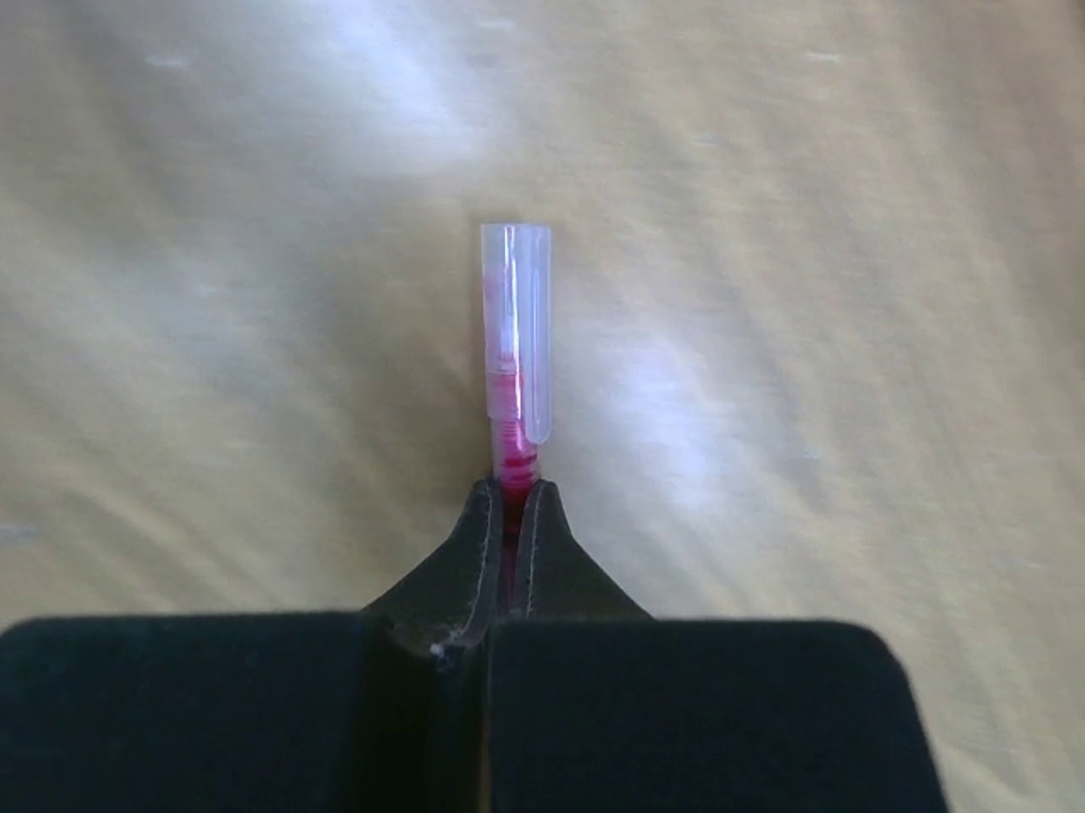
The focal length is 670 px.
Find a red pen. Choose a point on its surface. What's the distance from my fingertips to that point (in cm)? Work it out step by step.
Where the fingertips would meet: at (519, 498), depth ≈ 14.9 cm
Red pen: at (514, 246), depth ≈ 13.8 cm
Ahead = object depth - fingertip depth = 13.8 - 14.9 = -1.1 cm
Right of the fingertips ≈ -0.1 cm
Down from the fingertips ≈ -5.4 cm
Distance = √(ahead² + right² + down²) = √((-1.1)² + (-0.1)² + (-5.4)²) = 5.5 cm
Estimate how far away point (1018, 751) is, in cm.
20.9
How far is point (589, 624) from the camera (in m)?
0.035
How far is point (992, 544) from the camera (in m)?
0.184
